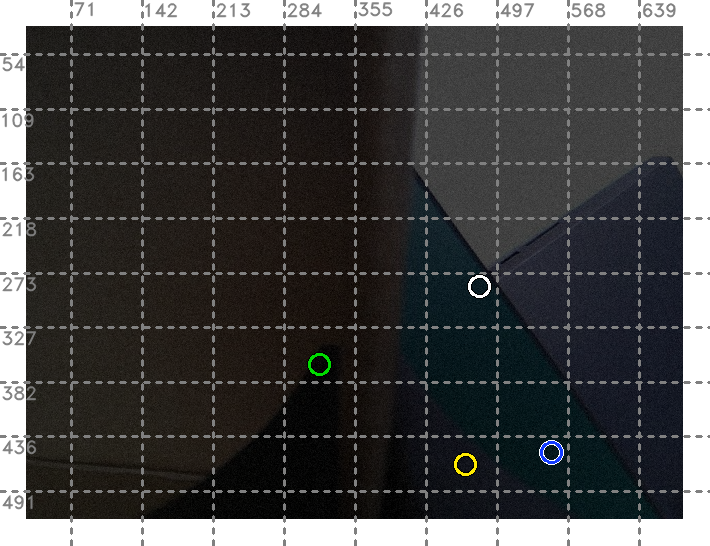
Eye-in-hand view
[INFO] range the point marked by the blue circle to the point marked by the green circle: 0.201m
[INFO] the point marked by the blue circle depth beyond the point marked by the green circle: 0.152m
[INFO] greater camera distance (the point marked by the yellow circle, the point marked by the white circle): the point marked by the white circle
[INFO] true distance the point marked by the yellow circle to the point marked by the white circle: 0.171m
